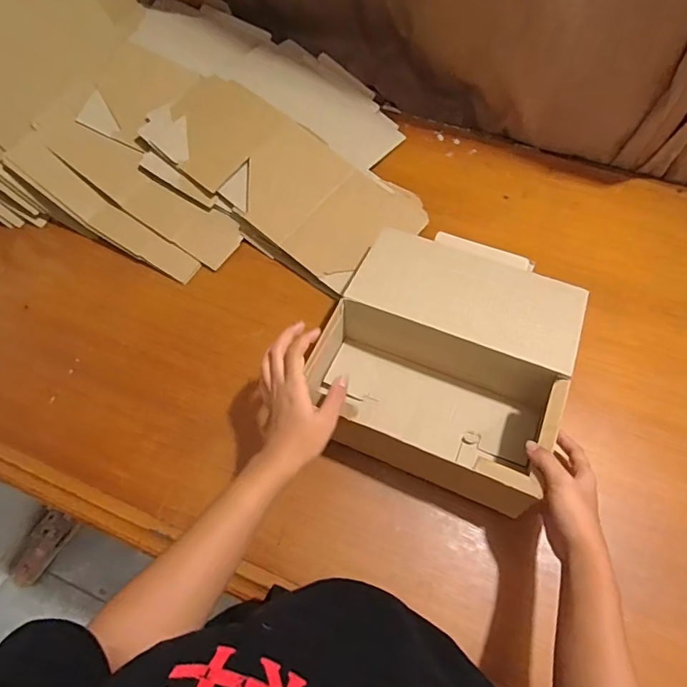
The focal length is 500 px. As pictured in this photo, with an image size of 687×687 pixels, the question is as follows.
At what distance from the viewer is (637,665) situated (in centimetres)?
50.9

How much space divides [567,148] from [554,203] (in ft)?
0.349

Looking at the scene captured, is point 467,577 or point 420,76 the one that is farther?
point 420,76

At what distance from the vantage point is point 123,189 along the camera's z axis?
2.415ft

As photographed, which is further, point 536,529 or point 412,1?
point 412,1

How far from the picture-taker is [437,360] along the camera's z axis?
67.9cm

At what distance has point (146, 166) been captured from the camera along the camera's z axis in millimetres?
743

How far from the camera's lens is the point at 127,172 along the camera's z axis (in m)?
0.736

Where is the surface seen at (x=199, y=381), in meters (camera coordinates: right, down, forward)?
(-0.190, 0.051, 0.654)

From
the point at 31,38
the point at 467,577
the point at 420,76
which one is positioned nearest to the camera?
the point at 467,577

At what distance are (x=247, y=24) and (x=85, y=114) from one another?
34.2 cm

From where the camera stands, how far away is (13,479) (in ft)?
1.961

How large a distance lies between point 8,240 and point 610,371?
2.903 feet

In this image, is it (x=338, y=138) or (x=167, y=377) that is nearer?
(x=167, y=377)

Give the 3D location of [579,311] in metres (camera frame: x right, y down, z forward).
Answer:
(0.270, -0.036, 0.567)

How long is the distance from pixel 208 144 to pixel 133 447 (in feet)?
1.486

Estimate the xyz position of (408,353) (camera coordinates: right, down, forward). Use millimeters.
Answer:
(90, 14, 678)

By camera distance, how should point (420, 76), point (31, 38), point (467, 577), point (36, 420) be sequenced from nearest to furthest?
point (467, 577) → point (36, 420) → point (31, 38) → point (420, 76)

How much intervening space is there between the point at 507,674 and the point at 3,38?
99.9 cm

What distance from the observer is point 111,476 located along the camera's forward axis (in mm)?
593

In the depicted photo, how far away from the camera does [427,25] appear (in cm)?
73.9

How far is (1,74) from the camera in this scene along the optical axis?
2.230ft

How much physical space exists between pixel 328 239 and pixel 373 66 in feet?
1.372
